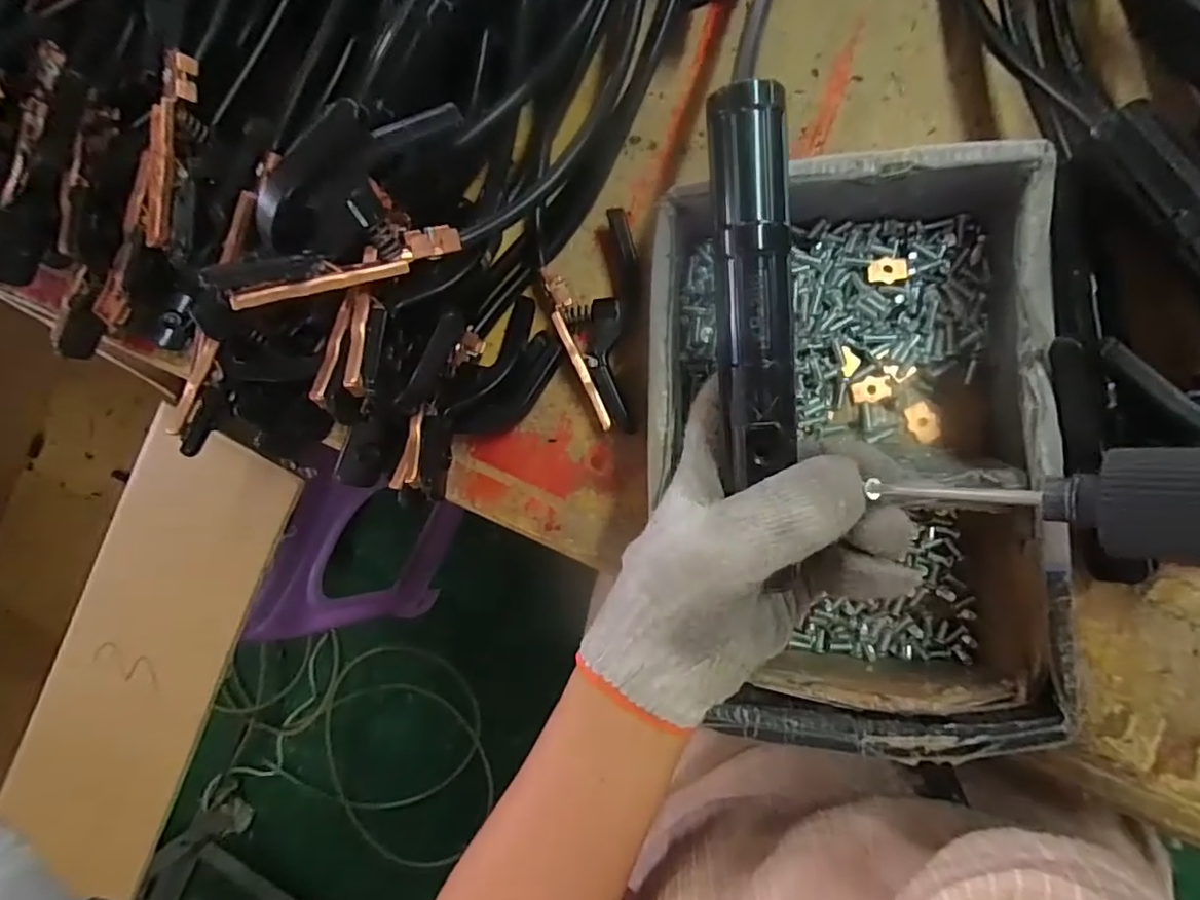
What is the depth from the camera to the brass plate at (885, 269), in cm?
30.9
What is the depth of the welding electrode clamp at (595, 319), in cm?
33.7
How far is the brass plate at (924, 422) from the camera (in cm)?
31.3
